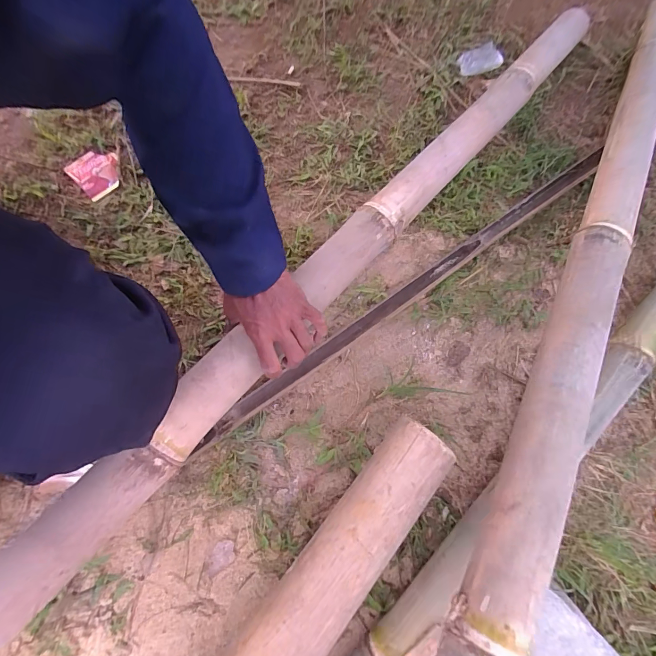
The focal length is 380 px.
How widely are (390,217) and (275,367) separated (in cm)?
26.6

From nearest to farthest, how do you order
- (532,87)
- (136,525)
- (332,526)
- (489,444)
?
1. (332,526)
2. (136,525)
3. (489,444)
4. (532,87)

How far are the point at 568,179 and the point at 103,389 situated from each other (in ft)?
2.562

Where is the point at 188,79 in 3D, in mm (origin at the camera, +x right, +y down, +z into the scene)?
(-103, -183, 276)

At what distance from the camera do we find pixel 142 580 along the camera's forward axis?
0.473 meters

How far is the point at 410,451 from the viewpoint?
443 mm

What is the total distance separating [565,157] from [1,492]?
3.451 ft

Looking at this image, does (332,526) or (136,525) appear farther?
(136,525)

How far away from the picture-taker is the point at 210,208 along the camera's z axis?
0.353 m

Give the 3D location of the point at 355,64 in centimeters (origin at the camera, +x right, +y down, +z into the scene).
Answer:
(5.7, -54.0, 77.1)

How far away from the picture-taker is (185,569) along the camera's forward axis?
1.592 ft

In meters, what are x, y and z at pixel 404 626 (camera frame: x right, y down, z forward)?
(0.087, 0.340, 0.428)

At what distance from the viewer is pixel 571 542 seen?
19.66 inches

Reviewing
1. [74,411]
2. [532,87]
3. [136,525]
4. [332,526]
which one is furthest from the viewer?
[532,87]

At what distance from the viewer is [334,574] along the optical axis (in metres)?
0.406

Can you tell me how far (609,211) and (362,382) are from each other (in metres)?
0.416

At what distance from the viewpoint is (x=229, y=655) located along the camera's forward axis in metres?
0.407

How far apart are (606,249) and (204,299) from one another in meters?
0.575

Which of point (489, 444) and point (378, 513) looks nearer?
point (378, 513)

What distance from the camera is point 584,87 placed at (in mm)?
760

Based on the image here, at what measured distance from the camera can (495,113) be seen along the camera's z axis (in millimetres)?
603

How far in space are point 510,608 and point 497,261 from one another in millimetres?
511

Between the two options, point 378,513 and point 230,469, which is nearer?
point 378,513
